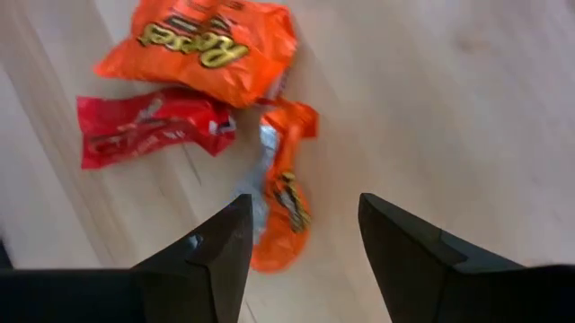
Q: sideways move needed to align with the orange packets located at (220,49) (centimetres)?
A: Left by 3.7 cm.
Q: How far ahead, along the approach direction, is the orange packets located at (220,49) from the gripper fingers (centimetres)?
A: About 2.8 cm.
Q: Up or down from the gripper's aim in the wrist cam: how far to the orange packets located at (220,49) (centimetres)?
A: Up by 5.6 cm.
